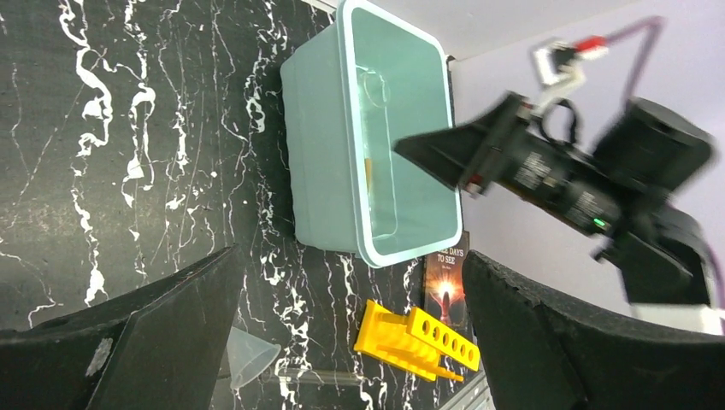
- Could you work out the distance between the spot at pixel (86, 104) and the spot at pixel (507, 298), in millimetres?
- approximately 378 millimetres
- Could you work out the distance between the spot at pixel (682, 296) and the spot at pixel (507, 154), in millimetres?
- approximately 183 millimetres
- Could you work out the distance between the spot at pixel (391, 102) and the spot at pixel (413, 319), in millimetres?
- approximately 330 millimetres
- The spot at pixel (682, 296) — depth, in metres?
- approximately 0.300 metres
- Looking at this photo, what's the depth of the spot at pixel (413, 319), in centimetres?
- approximately 52.2 centimetres
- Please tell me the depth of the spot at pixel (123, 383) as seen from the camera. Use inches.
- approximately 2.9 inches
